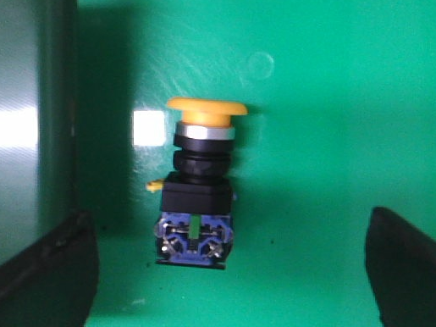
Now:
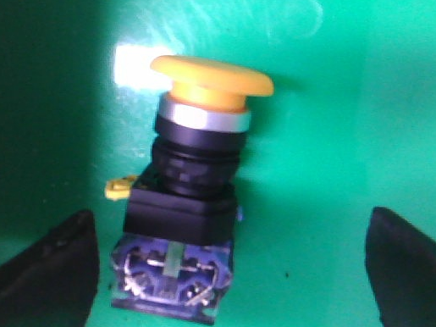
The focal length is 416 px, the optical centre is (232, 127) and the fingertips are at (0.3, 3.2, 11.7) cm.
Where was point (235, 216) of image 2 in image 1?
[232, 196]
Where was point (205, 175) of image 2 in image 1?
[210, 168]
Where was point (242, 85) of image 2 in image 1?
[227, 109]
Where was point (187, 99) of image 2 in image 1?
[194, 121]
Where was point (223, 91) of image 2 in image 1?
[216, 114]
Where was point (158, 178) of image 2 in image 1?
[179, 176]
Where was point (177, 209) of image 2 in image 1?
[194, 192]
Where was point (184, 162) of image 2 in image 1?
[195, 161]
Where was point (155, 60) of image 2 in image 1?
[171, 101]
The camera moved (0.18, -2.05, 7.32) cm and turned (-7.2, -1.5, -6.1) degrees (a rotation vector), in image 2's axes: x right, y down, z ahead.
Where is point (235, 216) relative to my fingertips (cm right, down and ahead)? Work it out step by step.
Match in image 1: (232, 196)
Lens distortion: small
With the camera's turn undone = (232, 196) rotated by (7.2, 1.5, 6.1) degrees = (238, 143)
Parallax in y = 143 - 216 = -73 px
Pixels from centre = 143 - 127 = 16 px
Depth = (focal length × move down - pixels from centre × move ahead) / parallax = (416 × (-2.05) - 16 × 7.32) / (-73) = (-852.8 - 117.12) / (-73) = -969.92 / (-73) = 13.3 cm
Right of the camera = (x - centre x) × depth / focal length = (235 - 232) × 13.3 / 416 = 0.1 cm
Down from the camera = (y - centre y) × depth / focal length = (216 - 127) × 13.3 / 416 = 2.8 cm
Offset = (right, down, depth) - fingertips = (0.1, 2.8, 13.3) - (0.3, 3.2, 11.7) = (-0.2, -0.4, 1.6) cm
Would closing now pinch that exact spot? no
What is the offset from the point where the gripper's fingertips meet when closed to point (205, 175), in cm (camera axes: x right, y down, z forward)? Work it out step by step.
Match in image 1: (210, 168)
Lens distortion: small
With the camera's turn undone = (210, 168) rotated by (7.2, 1.5, 6.1) degrees = (220, 114)
Parallax in y = 114 - 175 = -61 px
Pixels from centre = 114 - 127 = -13 px
Depth = (focal length × move down - pixels from centre × move ahead) / parallax = (416 × (-2.05) - (-13) × 7.32) / (-61) = (-852.8 - (-95.16)) / (-61) = -757.64 / (-61) = 12.4 cm
Right of the camera = (x - centre x) × depth / focal length = (205 - 232) × 12.4 / 416 = -0.8 cm
Down from the camera = (y - centre y) × depth / focal length = (175 - 127) × 12.4 / 416 = 1.4 cm
Offset = (right, down, depth) - fingertips = (-0.8, 1.4, 12.4) - (0.3, 3.2, 11.7) = (-1.1, -1.8, 0.7) cm
Would closing now pinch that exact spot? maybe
